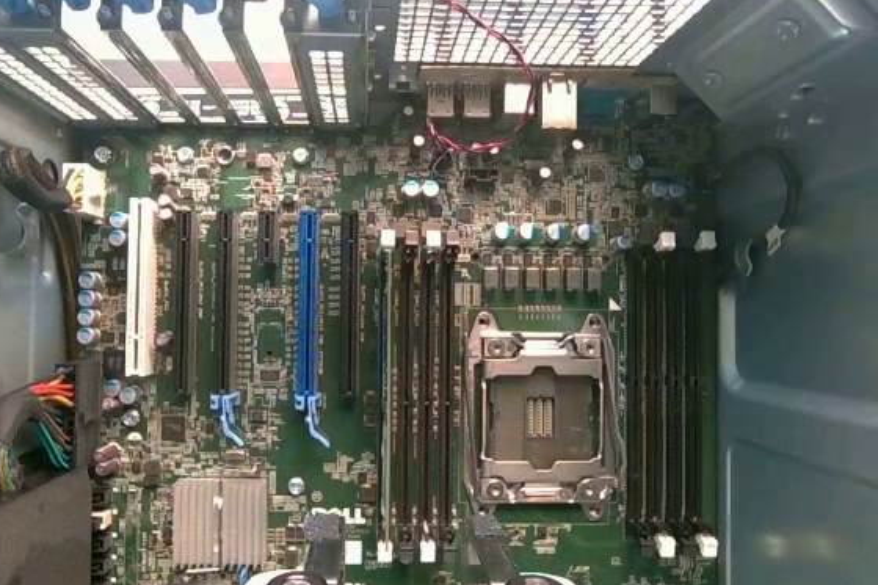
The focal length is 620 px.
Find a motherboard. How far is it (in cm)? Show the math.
Location: (381, 328)
Edge pixels: (106, 378), (714, 368)
Size in the image = sqrt((714 - 106)^2 + (378 - 368)^2) = 608 px
Physical size: about 30.7 cm
Distance from the camera = focal length * physical size / size in the image = 620 * 30.7 / 608 = 31.3 cm
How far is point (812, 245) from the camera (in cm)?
25.2
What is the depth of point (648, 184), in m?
0.314
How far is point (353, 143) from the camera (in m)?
0.315
